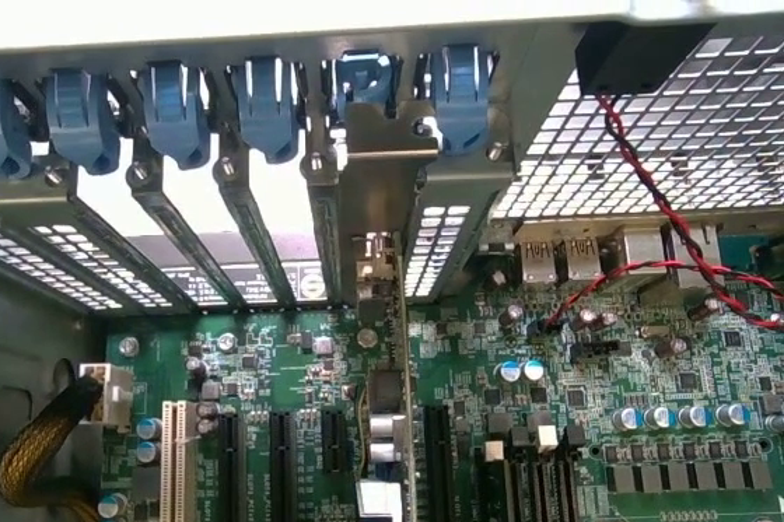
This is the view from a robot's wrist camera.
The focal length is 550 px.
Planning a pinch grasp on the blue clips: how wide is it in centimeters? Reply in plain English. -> The breadth of the blue clips is about 1.2 cm.
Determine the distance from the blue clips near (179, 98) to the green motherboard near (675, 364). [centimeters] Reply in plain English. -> From the blue clips to the green motherboard it is 21.2 cm.
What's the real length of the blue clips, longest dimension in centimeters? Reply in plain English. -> The actual length of the blue clips is close to 2.2 cm.
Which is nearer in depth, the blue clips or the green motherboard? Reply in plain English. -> Depth-wise, of the blue clips and the green motherboard, the nearer is the blue clips.
